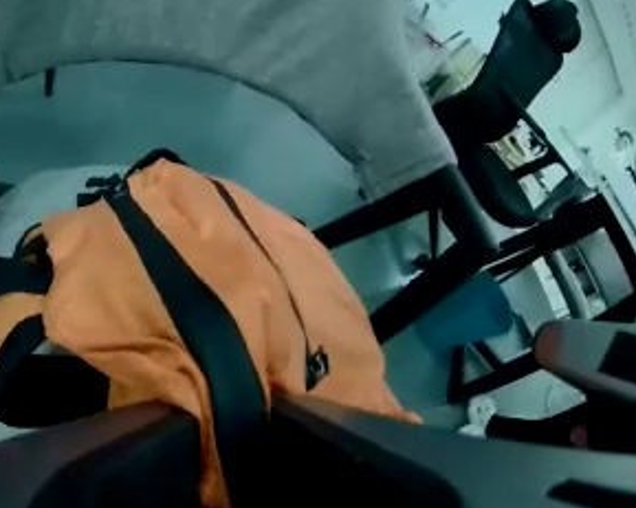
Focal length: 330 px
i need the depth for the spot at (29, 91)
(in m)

0.699 meters

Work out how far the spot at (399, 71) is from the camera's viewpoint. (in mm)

353 millimeters

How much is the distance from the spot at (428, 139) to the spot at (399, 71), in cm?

8.4 centimeters

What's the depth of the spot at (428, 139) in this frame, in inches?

14.2 inches

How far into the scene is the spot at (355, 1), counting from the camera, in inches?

12.5 inches

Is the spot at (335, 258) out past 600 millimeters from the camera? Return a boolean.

true

